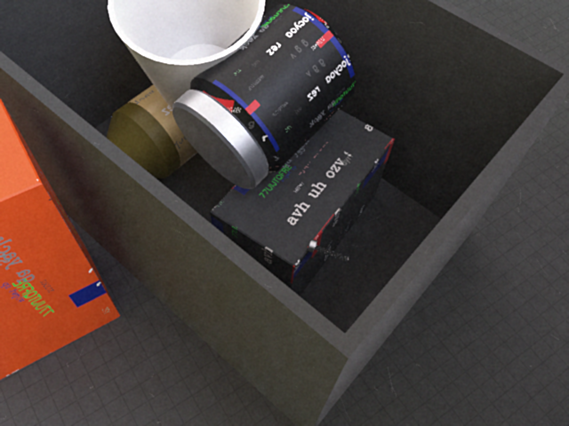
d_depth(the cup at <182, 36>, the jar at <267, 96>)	9.5 cm
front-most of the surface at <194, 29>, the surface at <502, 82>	the surface at <502, 82>
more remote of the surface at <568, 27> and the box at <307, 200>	the surface at <568, 27>
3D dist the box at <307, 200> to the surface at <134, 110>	14.8 cm
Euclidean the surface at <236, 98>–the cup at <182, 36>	12.8 cm
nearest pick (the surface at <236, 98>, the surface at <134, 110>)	the surface at <236, 98>
